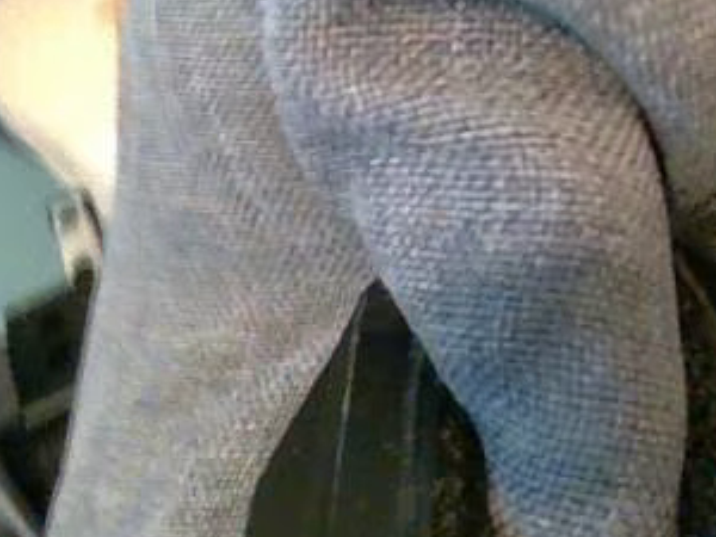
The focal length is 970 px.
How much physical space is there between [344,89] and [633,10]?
20 millimetres

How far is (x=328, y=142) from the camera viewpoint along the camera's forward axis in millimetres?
69

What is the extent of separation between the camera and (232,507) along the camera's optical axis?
0.097 metres

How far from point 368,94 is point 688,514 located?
0.123 feet

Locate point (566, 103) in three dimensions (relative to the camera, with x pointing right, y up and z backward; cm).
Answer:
(1.4, 1.1, -6.3)

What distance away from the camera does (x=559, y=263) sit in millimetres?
62

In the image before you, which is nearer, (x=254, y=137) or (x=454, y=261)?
(x=454, y=261)

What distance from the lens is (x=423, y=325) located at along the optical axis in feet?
0.229

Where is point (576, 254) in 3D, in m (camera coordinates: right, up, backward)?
(0.014, 0.001, -0.062)

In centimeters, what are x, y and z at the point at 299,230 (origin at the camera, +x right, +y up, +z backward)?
(-0.6, 0.4, -10.5)

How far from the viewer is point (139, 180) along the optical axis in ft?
0.410

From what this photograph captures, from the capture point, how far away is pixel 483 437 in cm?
7.1

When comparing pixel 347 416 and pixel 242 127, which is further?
pixel 242 127

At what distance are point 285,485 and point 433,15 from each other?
0.035m

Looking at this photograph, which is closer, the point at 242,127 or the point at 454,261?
the point at 454,261

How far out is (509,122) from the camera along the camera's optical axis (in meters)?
0.062

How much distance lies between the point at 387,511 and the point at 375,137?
25 millimetres

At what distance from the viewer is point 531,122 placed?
0.062 metres

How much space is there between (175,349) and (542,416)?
6.5 centimetres

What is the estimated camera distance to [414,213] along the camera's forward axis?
0.215 feet
